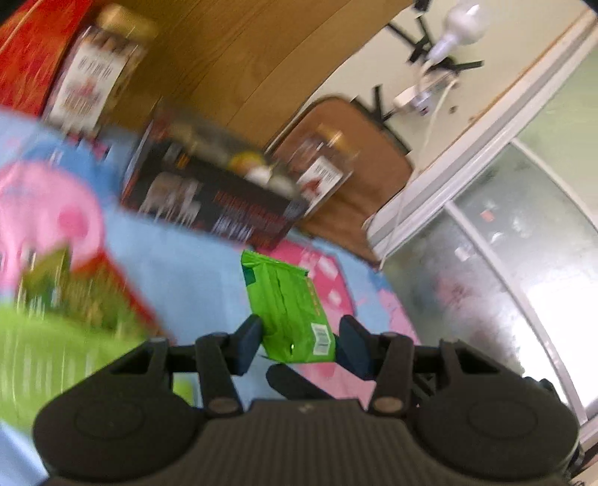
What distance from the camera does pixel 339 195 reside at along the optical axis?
2.043 feet

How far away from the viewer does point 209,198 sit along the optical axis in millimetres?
247

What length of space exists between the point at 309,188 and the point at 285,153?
3.90 inches

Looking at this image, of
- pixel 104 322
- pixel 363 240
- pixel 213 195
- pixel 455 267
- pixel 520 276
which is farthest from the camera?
pixel 363 240

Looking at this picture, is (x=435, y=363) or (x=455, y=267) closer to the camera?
(x=435, y=363)

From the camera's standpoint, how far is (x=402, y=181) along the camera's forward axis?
662 millimetres

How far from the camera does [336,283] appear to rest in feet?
1.388

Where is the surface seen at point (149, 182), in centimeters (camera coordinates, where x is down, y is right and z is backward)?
(-6.4, -13.3, -20.5)

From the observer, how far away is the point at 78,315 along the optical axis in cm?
11.2

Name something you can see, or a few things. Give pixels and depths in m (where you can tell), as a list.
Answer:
- pig-print blue cloth [194,261]: 0.241 m
- green snack packet [287,303]
- black sheep-print box [209,198]: 0.247 m

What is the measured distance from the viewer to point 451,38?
31.4 cm

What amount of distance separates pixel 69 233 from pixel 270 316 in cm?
16.5

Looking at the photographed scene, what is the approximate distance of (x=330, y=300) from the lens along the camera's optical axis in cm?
37.2

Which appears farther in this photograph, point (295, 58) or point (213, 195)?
point (295, 58)

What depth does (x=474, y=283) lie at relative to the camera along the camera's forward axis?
554mm

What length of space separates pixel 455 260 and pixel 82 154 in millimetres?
712

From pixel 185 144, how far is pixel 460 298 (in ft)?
2.012

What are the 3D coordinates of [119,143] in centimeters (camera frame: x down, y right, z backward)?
(-14.0, -22.9, -26.7)
